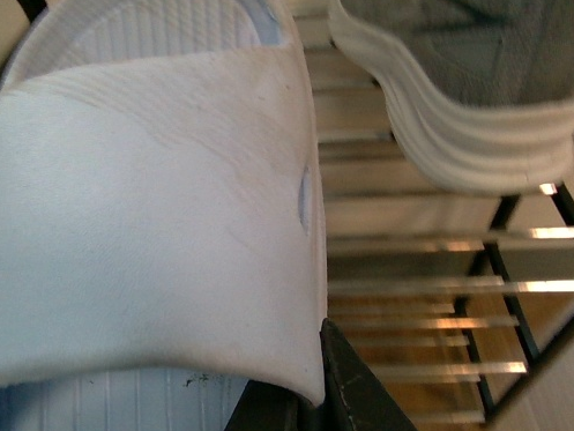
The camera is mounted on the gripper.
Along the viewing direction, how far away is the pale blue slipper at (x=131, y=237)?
73 mm
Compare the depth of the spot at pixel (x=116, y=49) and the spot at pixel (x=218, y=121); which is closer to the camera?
the spot at pixel (x=218, y=121)
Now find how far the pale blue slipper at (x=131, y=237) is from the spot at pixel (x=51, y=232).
14 mm
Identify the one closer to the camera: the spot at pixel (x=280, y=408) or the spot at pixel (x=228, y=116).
the spot at pixel (x=280, y=408)
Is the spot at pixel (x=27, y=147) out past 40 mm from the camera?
yes
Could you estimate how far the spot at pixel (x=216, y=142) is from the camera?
86 mm
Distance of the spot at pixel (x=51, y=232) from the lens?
74 mm
